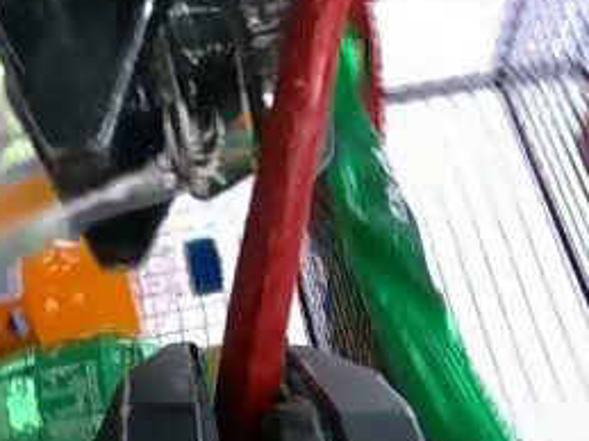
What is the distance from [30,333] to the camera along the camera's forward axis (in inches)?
15.91

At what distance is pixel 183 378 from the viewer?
0.080 m

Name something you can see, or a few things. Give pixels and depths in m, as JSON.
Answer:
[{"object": "opener", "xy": [294, 132], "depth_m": 0.081}]

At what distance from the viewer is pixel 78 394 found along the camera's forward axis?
0.384m

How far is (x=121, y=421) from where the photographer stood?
0.239 feet

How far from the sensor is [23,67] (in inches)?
3.13

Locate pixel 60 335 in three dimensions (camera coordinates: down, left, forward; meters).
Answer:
(0.054, 0.108, 0.405)

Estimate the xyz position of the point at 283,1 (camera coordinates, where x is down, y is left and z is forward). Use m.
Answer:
(-0.021, 0.001, 0.091)

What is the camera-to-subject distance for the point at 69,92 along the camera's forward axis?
80mm

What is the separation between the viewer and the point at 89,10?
0.080m

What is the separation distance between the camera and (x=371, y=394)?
0.256 ft
